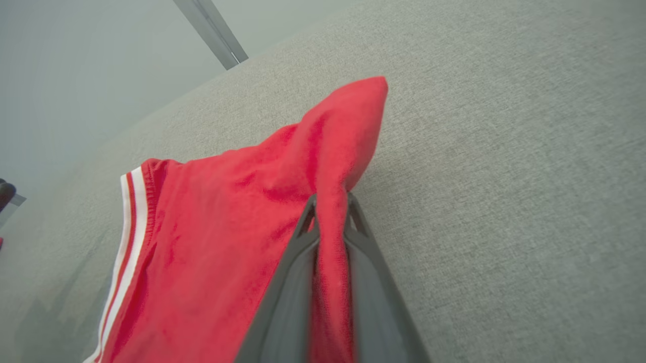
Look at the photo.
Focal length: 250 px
Estimate the camera's range to the spot at <208, 44>. [mm]
592 millimetres from the camera.
Estimate the camera's range to the spot at <250, 191>. [mm]
146 millimetres from the camera.
Estimate the camera's range to the spot at <408, 94>. [mm]
187 millimetres from the camera.
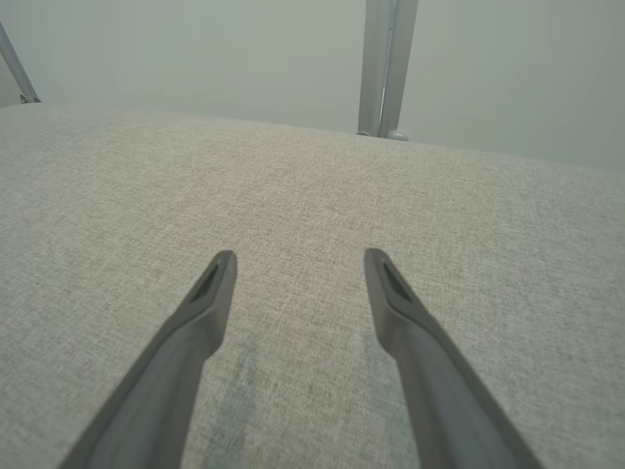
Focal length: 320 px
Estimate the camera's range to the spot at <559, 19>. [mm]
376 millimetres from the camera.
Estimate the camera's range to the spot at <105, 318>. [mm]
131 millimetres from the camera.
Estimate the camera's range to the spot at <390, 157>. [mm]
237 millimetres from the camera.
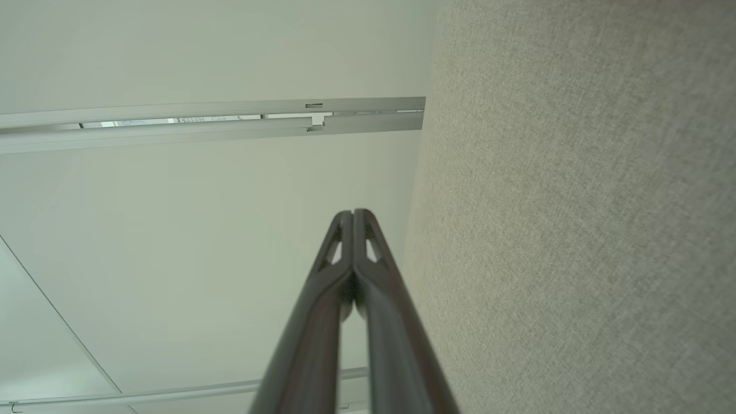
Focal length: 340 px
Estimate the camera's range to the spot at <540, 30>. [mm]
184 millimetres from the camera.
Estimate the camera's range to the spot at <107, 371>. [mm]
860 millimetres from the camera.
Estimate the camera's range to the spot at <144, 225>. [mm]
629 millimetres from the camera.
